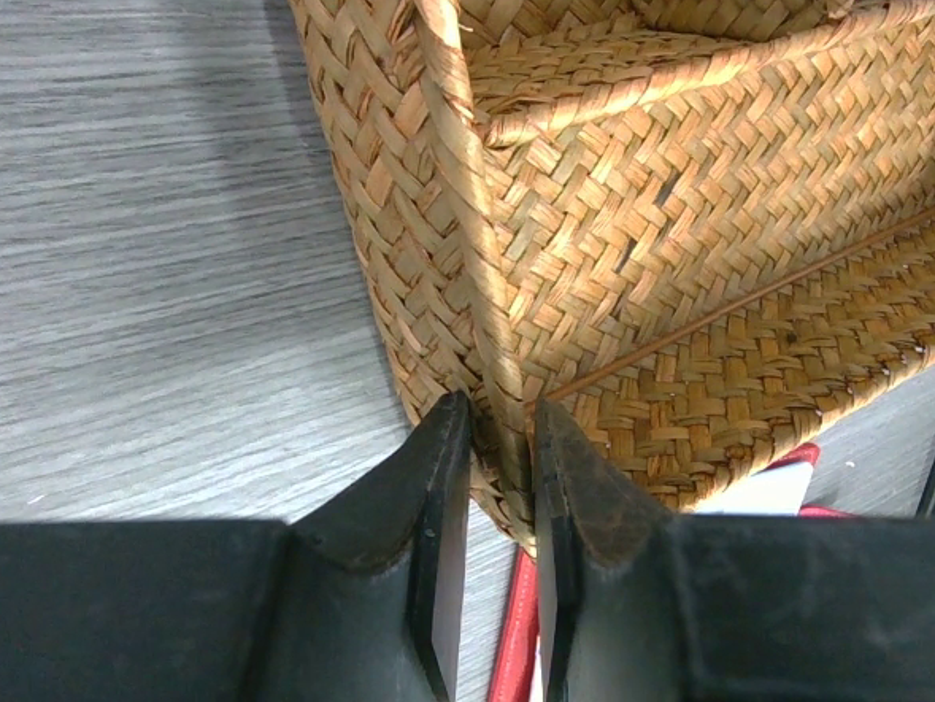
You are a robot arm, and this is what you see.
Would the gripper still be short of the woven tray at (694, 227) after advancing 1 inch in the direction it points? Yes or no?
yes
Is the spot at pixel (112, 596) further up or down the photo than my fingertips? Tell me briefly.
In the photo, the spot at pixel (112, 596) appears further down.
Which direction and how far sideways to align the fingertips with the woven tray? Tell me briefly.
About 2.4 inches to the right.
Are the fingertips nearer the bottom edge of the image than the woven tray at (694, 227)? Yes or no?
Yes.
